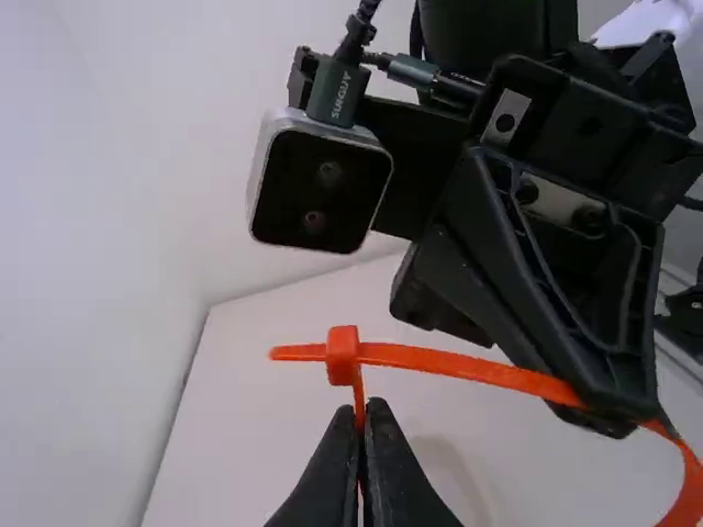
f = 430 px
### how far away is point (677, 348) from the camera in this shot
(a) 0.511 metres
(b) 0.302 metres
(a) 0.511 metres

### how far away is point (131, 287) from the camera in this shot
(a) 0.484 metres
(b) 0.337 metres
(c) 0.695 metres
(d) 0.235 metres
(c) 0.695 metres

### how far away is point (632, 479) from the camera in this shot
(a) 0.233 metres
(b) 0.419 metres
(b) 0.419 metres

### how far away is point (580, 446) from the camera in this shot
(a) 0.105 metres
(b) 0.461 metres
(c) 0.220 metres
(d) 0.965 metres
(b) 0.461 metres

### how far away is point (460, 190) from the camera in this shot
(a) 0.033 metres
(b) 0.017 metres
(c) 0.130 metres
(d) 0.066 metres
(c) 0.130 metres

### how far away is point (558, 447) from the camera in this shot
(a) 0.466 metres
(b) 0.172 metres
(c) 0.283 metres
(a) 0.466 metres

